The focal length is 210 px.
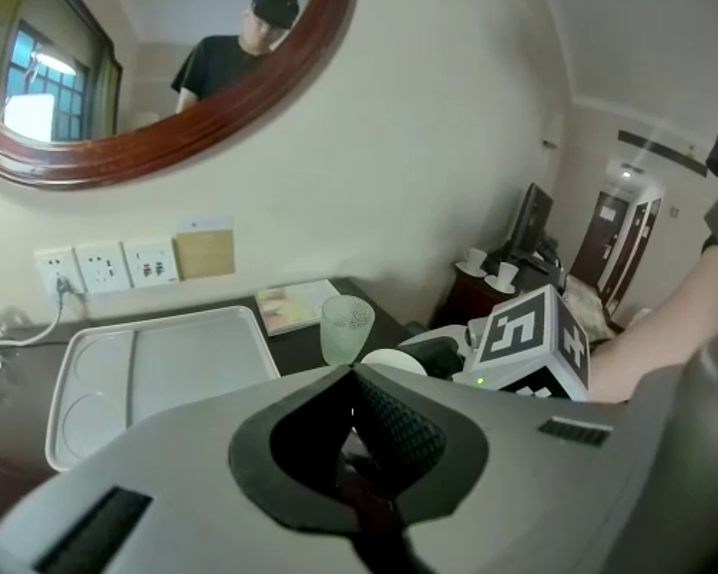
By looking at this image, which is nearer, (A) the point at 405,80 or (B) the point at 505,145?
(A) the point at 405,80

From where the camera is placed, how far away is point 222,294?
40.4 centimetres

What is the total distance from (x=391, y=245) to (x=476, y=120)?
0.588 metres

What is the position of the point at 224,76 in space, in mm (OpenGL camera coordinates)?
(-205, 310, -195)

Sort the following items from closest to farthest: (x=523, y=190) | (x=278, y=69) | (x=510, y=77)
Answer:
(x=278, y=69) < (x=510, y=77) < (x=523, y=190)

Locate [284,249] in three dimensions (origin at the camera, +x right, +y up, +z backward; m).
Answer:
(-0.161, 0.077, -0.442)

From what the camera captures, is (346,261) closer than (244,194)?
No

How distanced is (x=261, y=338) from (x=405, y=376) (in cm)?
28.0

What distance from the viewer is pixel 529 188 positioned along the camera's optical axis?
802mm

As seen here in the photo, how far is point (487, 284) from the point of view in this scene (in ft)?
2.861

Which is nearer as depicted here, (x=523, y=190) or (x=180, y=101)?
(x=180, y=101)

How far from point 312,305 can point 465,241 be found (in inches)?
33.38

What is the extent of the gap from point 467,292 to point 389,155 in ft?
2.534

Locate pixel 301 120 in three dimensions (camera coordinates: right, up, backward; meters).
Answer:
(-0.106, 0.304, -0.316)

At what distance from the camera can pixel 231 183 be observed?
31.0cm

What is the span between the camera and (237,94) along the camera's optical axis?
0.221 m

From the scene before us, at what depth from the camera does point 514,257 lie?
1.017 metres

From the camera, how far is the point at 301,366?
32.5cm

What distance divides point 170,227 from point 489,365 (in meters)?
0.457

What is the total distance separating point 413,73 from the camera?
14.64 inches

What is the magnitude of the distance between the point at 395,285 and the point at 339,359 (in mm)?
485

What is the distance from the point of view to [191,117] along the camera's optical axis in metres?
0.203

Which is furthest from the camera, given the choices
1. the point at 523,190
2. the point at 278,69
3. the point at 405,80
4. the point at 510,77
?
the point at 523,190
